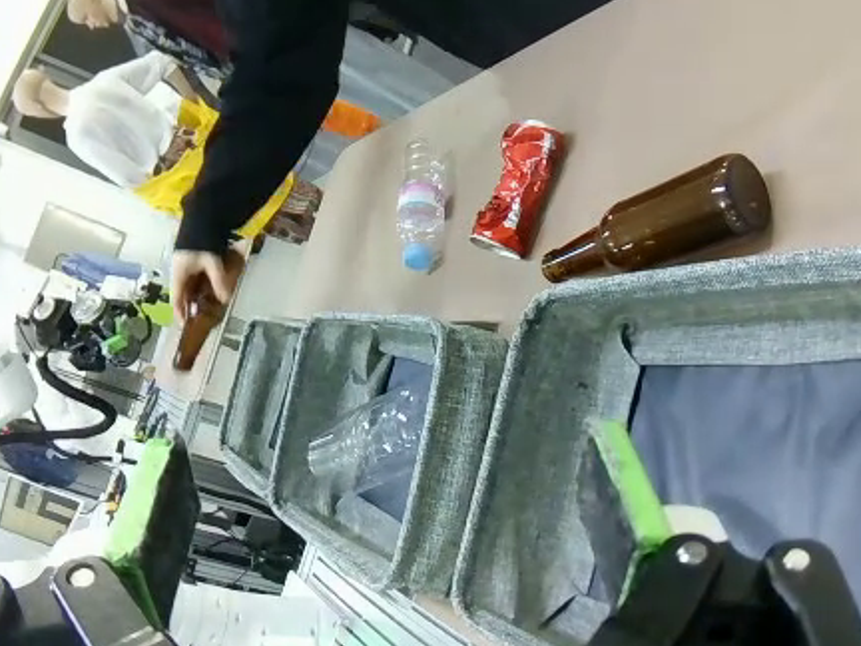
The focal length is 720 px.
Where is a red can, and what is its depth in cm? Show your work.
Location: (505, 228)
Edges: (496, 253), (539, 122)
Apparent span = sqrt((539 - 496)^2 + (253 - 122)^2) = 138 px
Physical span: about 12.7 cm
Distance from the camera = focal length * physical span / apparent span = 720 * 12.7 / 138 = 66.3 cm
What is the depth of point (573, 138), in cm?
64.6
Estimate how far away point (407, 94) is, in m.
2.46
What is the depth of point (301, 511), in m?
0.72
